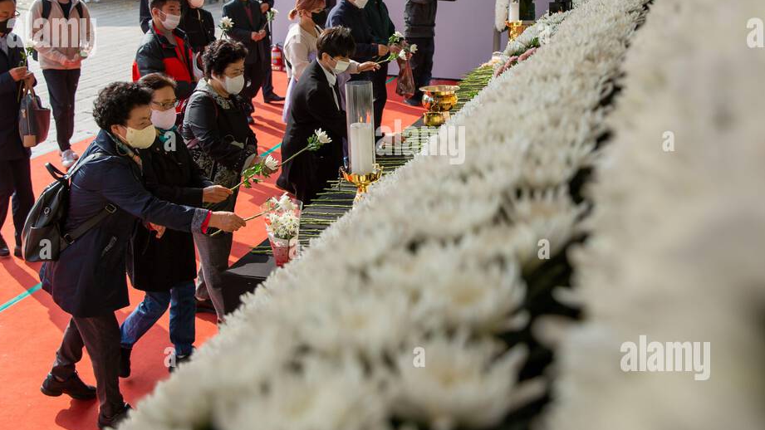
Estimate the real-world distance between the black backpack near (56,218) and the person wearing face mask near (110,244).
=> Straight line: 0.27 metres.
I need to know if the person wearing face mask near (110,244) is closer than 9.2 metres to the camera. (Y/N)
=> Y
Is it the glass candle holder near (360,128) or the spot at (537,253) that's farther from the camera?
=> The glass candle holder near (360,128) is the farther one.
how much further back is the spot at (22,93) compared to the black backpack near (56,218)
=> Roughly 1.74 metres farther from the camera.
Measure how far the dark trousers near (99,358) and the glass candle holder near (360,128) are from each other.
=> Approximately 1.54 metres.
Which is farther from the spot the photo was taken from, the dark trousers near (99,358) or the spot at (394,380)?
=> The farther one is the dark trousers near (99,358).
